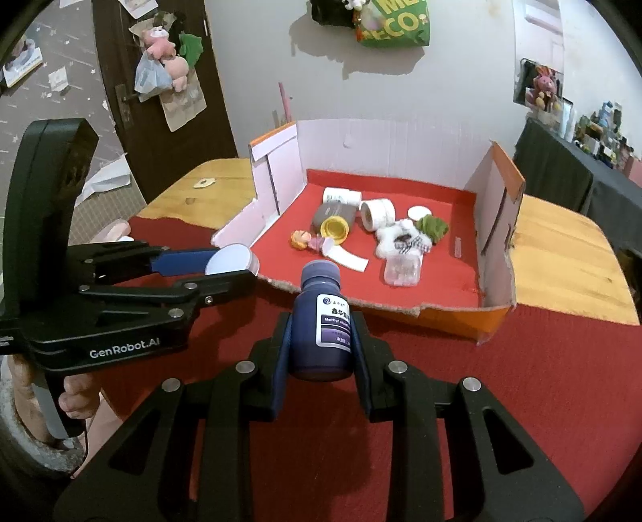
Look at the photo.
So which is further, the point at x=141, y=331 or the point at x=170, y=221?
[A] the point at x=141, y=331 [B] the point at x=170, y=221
[B]
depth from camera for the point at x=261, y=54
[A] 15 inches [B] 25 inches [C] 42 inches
[C]
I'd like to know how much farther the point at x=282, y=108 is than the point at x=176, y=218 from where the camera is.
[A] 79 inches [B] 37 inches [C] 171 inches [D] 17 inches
[B]
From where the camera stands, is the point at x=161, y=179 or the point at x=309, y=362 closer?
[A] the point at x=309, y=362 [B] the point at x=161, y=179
[A]
